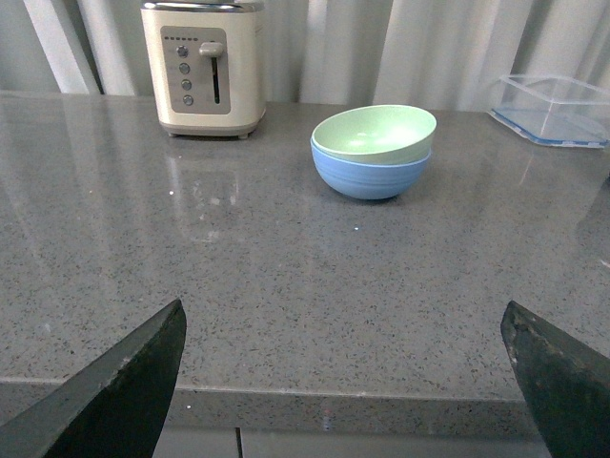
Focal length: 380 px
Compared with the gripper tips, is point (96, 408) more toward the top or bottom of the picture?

Point (96, 408) is nearer the bottom of the picture than the gripper tips.

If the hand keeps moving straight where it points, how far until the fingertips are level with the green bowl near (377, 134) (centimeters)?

Looking down the gripper's axis, the fingertips are behind the green bowl near (377, 134) by 40cm.

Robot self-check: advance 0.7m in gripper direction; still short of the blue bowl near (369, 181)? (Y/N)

N.

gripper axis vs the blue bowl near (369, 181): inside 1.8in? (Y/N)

N.

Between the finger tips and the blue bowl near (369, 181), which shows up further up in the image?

In the image, the blue bowl near (369, 181) appears further up.

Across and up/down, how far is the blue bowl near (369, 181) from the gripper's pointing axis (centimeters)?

The in-plane displacement from the gripper axis to the blue bowl near (369, 181) amounts to 6cm right and 8cm down.

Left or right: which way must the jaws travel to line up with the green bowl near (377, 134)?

Horizontally, the green bowl near (377, 134) is offset from the gripper to the right.

